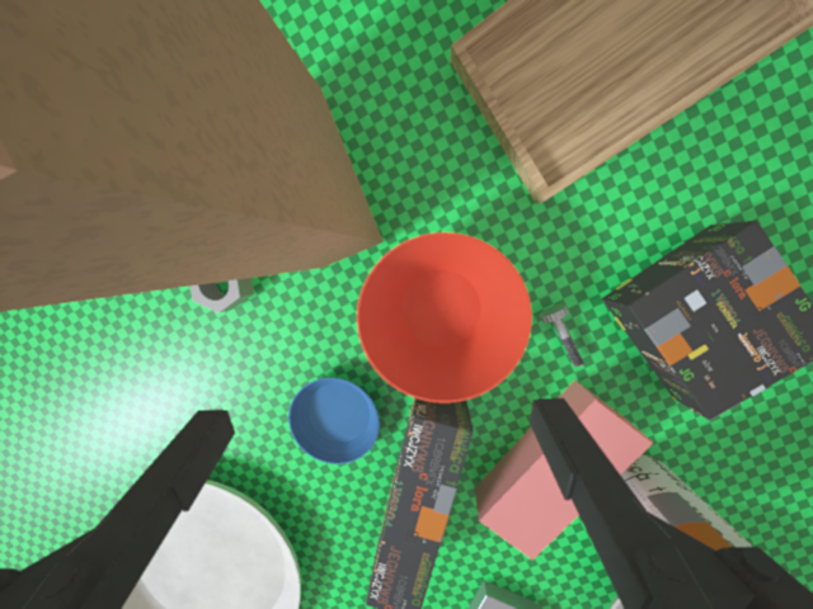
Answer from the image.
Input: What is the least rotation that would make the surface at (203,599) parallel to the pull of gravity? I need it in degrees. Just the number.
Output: 90
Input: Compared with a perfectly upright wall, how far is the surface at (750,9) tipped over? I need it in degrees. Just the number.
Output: 90
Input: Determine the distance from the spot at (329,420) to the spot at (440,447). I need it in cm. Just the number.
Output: 10.8
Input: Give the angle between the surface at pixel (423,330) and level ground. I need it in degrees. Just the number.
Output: 0
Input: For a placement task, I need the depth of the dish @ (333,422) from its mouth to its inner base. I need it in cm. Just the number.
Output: 1.5
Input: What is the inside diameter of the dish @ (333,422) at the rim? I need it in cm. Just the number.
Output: 7.1
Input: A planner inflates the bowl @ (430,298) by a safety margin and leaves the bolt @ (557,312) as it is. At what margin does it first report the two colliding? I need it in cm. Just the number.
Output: 3.3
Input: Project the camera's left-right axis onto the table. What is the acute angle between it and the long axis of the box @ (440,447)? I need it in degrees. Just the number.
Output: 77
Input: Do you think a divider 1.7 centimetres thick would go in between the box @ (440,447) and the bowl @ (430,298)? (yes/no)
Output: no
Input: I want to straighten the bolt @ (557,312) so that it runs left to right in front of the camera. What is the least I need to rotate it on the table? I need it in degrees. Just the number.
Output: 61
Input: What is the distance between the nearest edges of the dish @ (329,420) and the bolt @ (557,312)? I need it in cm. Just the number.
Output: 14.3
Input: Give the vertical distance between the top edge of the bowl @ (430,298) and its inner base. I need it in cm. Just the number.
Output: 4.3
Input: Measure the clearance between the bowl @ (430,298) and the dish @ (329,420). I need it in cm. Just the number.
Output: 4.3
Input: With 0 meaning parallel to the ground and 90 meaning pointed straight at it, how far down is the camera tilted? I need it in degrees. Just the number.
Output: 80
